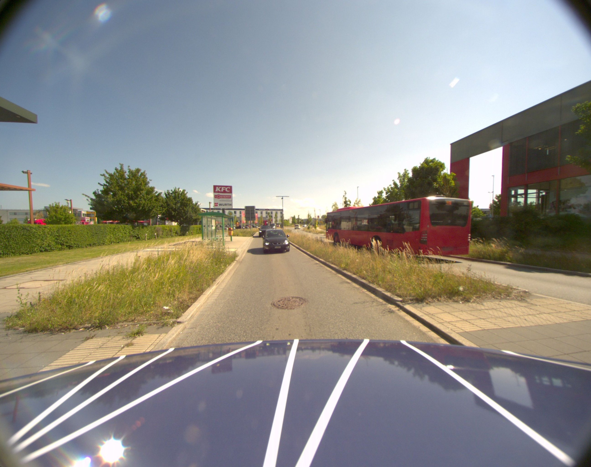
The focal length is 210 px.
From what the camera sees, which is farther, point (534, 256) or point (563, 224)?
point (563, 224)

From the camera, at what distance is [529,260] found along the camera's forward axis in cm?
846

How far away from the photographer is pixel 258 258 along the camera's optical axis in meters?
11.6

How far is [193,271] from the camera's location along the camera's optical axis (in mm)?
6310

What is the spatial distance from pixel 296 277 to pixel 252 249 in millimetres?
9990

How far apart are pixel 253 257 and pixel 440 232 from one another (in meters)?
9.14

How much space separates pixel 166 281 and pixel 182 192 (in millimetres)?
26226

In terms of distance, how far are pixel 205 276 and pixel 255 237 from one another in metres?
23.2

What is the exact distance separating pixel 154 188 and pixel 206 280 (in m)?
17.0

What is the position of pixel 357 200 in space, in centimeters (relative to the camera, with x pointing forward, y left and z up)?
(4129, -1202, 707)

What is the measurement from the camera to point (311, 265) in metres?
9.29

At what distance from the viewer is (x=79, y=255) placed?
10.5 metres

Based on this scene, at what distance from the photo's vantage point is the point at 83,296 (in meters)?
4.08

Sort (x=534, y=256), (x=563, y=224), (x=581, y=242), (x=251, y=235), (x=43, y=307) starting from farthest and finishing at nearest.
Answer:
(x=251, y=235), (x=563, y=224), (x=581, y=242), (x=534, y=256), (x=43, y=307)

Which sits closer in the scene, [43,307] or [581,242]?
[43,307]

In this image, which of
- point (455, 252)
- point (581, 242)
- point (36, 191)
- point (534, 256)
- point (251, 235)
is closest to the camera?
point (455, 252)

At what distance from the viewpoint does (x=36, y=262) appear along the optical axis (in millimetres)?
8600

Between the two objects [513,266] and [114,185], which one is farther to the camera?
[114,185]

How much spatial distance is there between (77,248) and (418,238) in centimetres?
1848

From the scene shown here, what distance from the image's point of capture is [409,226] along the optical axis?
9.51 metres

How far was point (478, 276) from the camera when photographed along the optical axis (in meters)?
6.89

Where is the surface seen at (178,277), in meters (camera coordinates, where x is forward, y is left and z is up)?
(5.15, 2.93, -1.04)

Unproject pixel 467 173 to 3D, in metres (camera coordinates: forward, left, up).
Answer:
(25.82, -21.23, 7.77)
